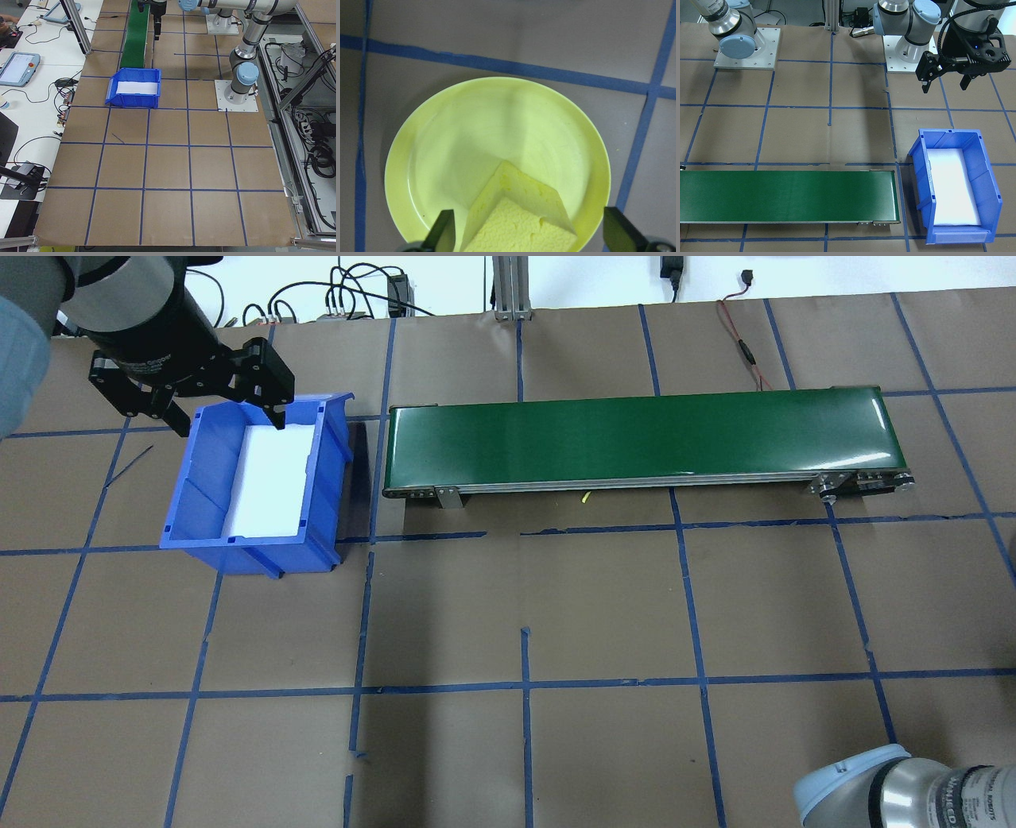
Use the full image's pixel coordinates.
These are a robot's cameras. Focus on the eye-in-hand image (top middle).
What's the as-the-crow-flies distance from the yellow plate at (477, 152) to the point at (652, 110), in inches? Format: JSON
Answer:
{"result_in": 6.4}
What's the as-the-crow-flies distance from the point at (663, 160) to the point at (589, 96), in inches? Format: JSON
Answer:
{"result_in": 3.8}
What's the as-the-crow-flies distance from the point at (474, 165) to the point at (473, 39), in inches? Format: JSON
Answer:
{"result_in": 4.3}
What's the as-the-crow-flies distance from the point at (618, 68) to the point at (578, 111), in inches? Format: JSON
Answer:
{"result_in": 2.1}
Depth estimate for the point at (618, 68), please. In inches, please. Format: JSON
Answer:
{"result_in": 8.3}
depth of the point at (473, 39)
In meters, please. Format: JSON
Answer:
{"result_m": 0.202}
